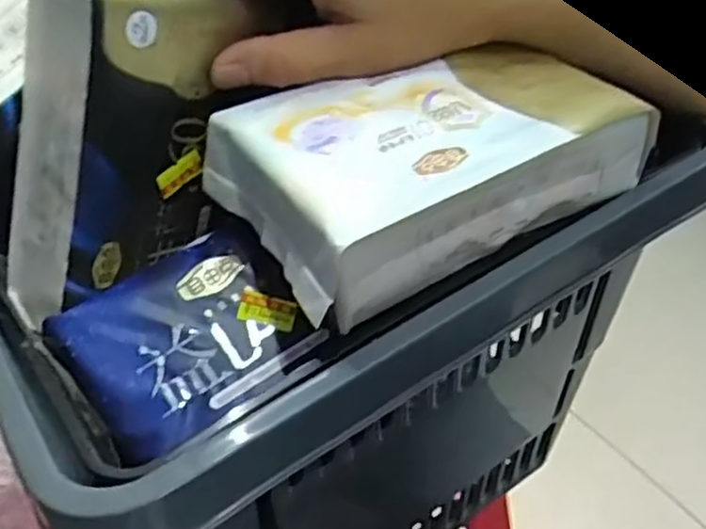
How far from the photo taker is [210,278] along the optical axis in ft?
0.94

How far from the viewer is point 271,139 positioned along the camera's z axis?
260 millimetres

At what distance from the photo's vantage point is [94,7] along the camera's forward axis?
23.8 cm

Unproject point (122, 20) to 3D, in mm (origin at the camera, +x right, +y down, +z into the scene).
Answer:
(-77, -81, 246)

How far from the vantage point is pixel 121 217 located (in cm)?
29.2

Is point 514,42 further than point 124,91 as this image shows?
Yes

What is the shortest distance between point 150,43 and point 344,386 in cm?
13.5

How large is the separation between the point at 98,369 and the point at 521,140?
0.571 feet

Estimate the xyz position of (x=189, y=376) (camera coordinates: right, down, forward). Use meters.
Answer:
(-0.061, 0.042, 0.275)

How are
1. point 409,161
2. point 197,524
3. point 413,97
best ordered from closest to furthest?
point 197,524
point 409,161
point 413,97

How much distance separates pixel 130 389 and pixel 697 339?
635 millimetres

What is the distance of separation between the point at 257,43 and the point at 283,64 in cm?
1.2

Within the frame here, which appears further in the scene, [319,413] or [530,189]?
[530,189]

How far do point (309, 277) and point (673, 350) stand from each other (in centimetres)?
61.3

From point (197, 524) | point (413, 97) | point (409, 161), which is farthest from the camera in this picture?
point (413, 97)

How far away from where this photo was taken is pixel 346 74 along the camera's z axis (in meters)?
0.28

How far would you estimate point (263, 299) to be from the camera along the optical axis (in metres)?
0.29

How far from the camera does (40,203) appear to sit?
296 mm

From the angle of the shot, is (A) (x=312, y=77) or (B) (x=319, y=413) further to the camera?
(A) (x=312, y=77)

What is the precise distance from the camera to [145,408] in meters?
0.27

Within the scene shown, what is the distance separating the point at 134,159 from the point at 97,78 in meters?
0.04

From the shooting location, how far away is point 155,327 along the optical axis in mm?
278

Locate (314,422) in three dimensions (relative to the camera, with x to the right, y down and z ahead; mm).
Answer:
(-12, 50, 234)
